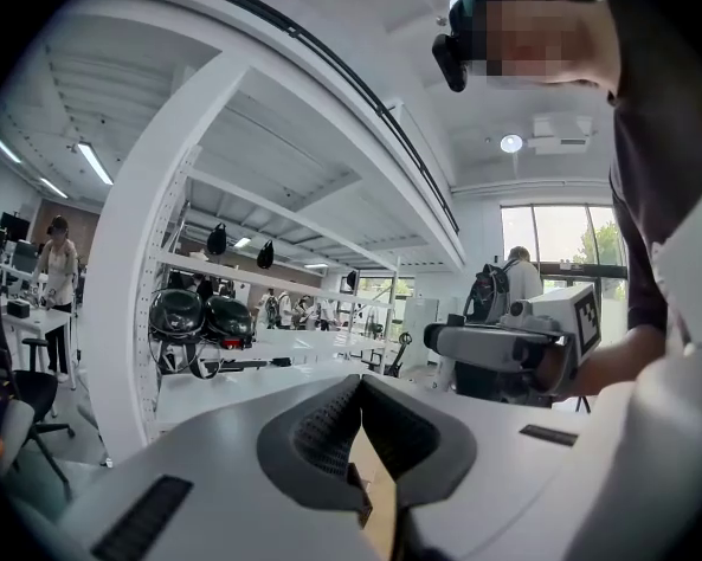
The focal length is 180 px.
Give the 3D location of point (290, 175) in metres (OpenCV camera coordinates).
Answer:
(-0.810, -1.403, 2.142)

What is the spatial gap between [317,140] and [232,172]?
1586mm

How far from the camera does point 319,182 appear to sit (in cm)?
224.9

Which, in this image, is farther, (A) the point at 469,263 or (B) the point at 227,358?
(A) the point at 469,263

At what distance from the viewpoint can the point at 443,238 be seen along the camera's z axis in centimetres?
288.4

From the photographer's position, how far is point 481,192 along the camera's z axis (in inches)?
151.68

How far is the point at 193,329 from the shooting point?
0.72 m

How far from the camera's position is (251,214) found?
45.32 inches

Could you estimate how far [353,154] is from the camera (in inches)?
56.18

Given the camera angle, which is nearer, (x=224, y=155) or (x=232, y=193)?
(x=232, y=193)

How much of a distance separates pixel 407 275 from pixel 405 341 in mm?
2970

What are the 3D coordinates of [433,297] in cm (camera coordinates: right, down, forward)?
(215.7, 44.4, 437.4)

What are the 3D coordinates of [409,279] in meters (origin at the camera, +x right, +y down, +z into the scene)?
(1.679, -0.021, 5.018)

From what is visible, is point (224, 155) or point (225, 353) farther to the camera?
point (224, 155)

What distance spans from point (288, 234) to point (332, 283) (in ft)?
14.04

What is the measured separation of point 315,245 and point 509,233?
16.042 ft

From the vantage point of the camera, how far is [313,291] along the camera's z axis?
48.36 inches

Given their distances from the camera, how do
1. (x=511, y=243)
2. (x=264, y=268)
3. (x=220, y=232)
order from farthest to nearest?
(x=511, y=243)
(x=264, y=268)
(x=220, y=232)

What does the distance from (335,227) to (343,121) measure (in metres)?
2.38

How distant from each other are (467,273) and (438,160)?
9.476 ft

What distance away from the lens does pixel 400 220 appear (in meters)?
2.91

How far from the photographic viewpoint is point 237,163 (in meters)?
1.88

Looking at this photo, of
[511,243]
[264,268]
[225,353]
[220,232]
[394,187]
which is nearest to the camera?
[225,353]
